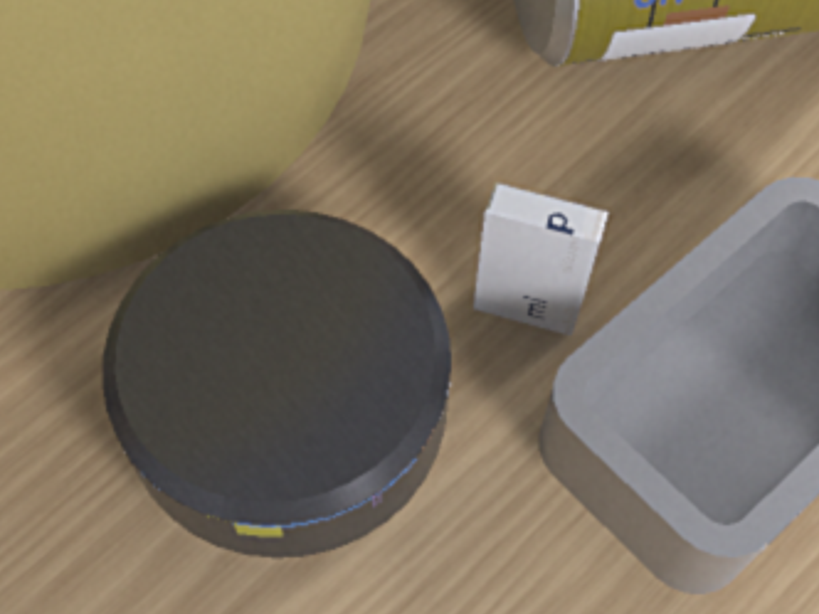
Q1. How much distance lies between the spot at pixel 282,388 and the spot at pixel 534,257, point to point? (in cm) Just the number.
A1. 7

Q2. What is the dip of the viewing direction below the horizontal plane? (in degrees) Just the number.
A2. 62

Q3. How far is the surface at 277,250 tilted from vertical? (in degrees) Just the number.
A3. 90

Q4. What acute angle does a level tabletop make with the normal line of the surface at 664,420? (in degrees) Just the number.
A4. 90

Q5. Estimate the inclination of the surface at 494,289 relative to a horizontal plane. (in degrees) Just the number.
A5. 90

